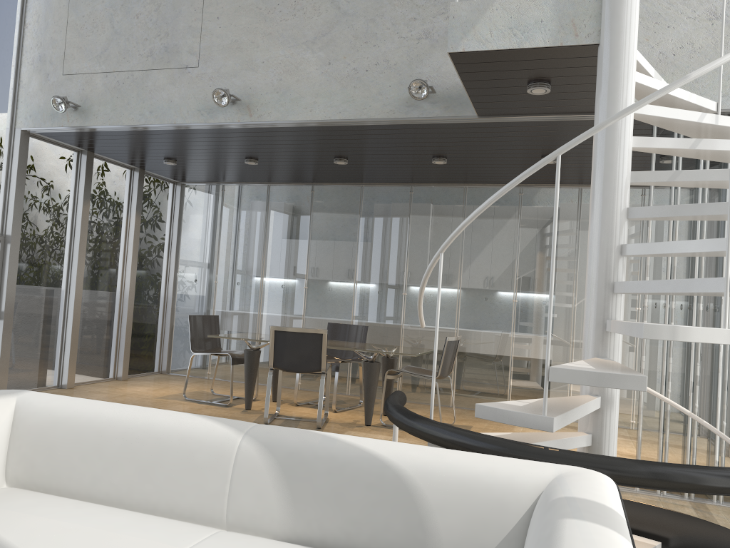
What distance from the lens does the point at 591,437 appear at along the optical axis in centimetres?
329

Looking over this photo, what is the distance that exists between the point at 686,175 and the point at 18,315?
6260 mm

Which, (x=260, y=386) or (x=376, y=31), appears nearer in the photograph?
(x=376, y=31)

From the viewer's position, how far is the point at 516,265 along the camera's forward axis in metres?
7.41

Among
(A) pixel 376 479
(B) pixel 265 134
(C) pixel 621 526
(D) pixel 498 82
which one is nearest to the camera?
(C) pixel 621 526

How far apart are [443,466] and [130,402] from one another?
5255 mm

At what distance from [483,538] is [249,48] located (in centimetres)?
477

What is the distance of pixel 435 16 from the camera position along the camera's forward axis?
16.6 feet

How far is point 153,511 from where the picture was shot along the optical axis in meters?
2.35

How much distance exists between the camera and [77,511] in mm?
2273

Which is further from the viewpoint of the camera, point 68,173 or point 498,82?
point 68,173

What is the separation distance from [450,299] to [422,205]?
1.21 metres

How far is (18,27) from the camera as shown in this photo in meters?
6.37

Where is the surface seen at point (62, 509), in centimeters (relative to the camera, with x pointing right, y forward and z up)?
(-109, 228, -85)

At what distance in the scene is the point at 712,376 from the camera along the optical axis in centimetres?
446

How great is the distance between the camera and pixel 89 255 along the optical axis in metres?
7.46

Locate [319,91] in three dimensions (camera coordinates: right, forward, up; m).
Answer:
(-0.39, 5.33, 1.54)

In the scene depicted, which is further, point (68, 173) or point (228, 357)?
point (228, 357)

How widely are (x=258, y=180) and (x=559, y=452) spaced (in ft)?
21.8

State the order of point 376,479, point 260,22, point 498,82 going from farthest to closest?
1. point 260,22
2. point 498,82
3. point 376,479

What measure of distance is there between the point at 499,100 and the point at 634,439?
3.89 m

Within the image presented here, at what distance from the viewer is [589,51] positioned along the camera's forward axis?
3.55m

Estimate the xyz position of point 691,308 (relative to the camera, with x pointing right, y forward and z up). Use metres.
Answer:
(2.30, 4.44, -0.24)
